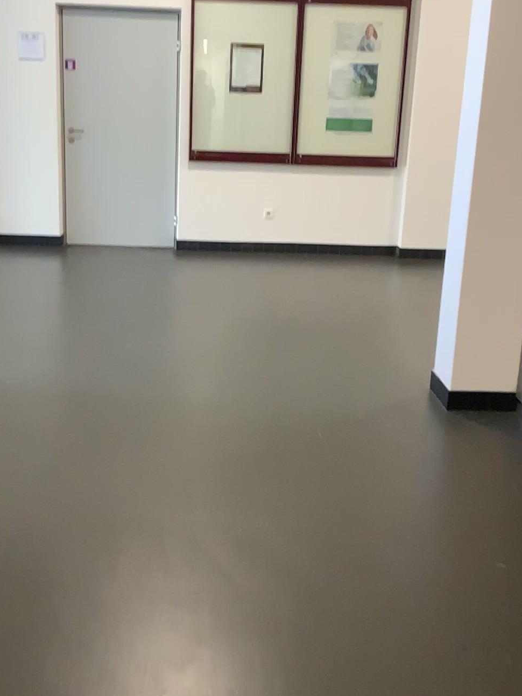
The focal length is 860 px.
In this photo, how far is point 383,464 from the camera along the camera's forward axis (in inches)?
135

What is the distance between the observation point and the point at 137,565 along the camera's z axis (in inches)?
104

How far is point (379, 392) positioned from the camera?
4.22m

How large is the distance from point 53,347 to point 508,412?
2.38 m

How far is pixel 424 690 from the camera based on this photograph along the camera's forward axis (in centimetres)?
217

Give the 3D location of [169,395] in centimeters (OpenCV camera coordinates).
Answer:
(-43, 22, 404)

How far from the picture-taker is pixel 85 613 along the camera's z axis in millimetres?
2384

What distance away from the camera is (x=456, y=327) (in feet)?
13.1

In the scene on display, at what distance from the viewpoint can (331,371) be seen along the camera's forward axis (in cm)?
446

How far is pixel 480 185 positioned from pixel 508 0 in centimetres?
77

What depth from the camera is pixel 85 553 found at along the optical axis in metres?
2.68

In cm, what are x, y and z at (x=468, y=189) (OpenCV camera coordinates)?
(92, -70, 379)

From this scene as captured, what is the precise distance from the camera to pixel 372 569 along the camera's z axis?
269 cm

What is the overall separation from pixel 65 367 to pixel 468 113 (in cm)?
230

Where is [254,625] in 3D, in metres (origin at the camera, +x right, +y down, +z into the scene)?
(-0.02, 0.76, 2.38)

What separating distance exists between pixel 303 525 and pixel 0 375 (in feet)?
6.43
